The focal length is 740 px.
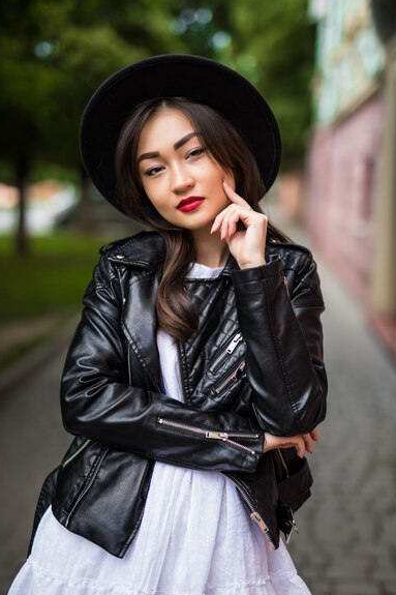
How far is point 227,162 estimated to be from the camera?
72.9 inches

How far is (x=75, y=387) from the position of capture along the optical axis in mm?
1761

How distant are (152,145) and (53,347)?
7.15m

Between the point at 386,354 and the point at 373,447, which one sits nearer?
the point at 373,447

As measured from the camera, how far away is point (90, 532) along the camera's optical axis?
1733 millimetres

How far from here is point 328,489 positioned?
15.3ft

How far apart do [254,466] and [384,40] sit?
29.6 feet

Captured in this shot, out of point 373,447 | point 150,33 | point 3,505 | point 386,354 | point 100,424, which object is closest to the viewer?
point 100,424

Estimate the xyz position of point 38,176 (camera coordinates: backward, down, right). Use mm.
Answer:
(-46995, -7660, -10083)

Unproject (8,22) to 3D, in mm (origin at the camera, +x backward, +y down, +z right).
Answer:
(-8000, -2967, -2041)

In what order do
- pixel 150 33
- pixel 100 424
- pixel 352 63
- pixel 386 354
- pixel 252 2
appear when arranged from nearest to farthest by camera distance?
pixel 100 424 → pixel 386 354 → pixel 352 63 → pixel 150 33 → pixel 252 2

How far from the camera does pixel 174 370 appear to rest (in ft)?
5.95

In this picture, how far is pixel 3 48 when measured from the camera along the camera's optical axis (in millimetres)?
11607

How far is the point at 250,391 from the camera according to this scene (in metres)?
1.74

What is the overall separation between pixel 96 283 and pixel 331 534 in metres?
2.73

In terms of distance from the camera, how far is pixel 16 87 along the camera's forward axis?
37.5ft

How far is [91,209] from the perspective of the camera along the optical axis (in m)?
27.2

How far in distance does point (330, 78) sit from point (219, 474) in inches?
725

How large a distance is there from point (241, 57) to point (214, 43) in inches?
196

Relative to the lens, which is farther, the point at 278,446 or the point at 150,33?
the point at 150,33

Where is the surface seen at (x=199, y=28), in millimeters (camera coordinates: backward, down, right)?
(-26372, -9540, 36)

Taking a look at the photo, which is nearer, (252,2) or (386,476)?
(386,476)

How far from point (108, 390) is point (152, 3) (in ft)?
58.7
